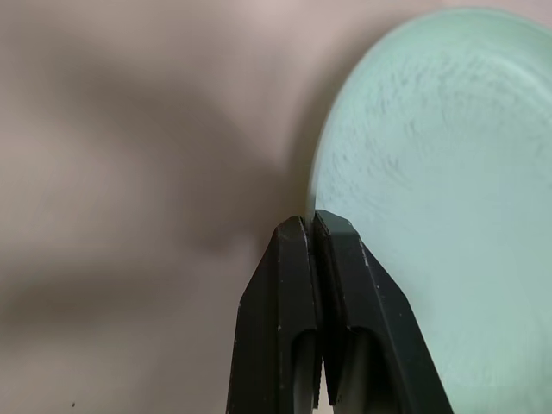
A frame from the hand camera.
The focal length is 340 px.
Is the point at [359, 63] more distant from the camera than 0.06 m? Answer in JSON.
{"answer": true}
Tell me the distance from the viewpoint to the point at [528, 309]. Answer in m. Answer in JSON.
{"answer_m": 0.156}
Compare the depth of the point at [454, 116] and the point at [366, 324]; which is closer to the camera? Answer in JSON.
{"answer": "point at [366, 324]"}
The point at [157, 273] — depth? Answer in m. Answer in JSON.
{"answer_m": 0.101}
How far would I have to move to get from the point at [366, 324] to the point at [116, 177] in a straight line? Answer in m. Answer in JSON.
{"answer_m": 0.079}
camera to the point at [201, 97] distance pls
Answer in m. Answer in JSON.
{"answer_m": 0.108}
